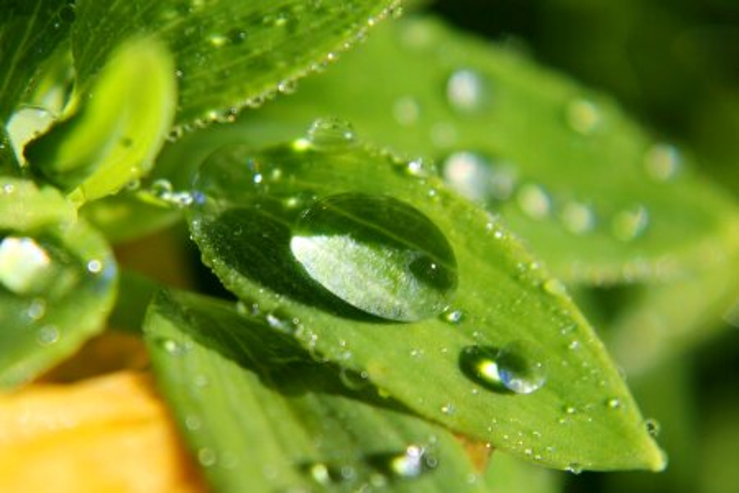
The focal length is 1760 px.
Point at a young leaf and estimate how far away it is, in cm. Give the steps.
Position in the image: (403, 291)
Endpoints: (209, 160), (662, 459)
Apparent size = √((662 − 209)² + (459 − 160)²) = 543 px
Real size ≈ 2.4 cm
Depth = focal length × real size ÷ apparent size = 1760 × 2.4 ÷ 543 = 7.8 cm
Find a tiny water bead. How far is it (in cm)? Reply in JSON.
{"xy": [376, 255], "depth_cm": 7.9}
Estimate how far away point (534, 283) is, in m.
0.079
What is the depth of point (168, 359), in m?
0.075
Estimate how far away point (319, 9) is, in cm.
7.9
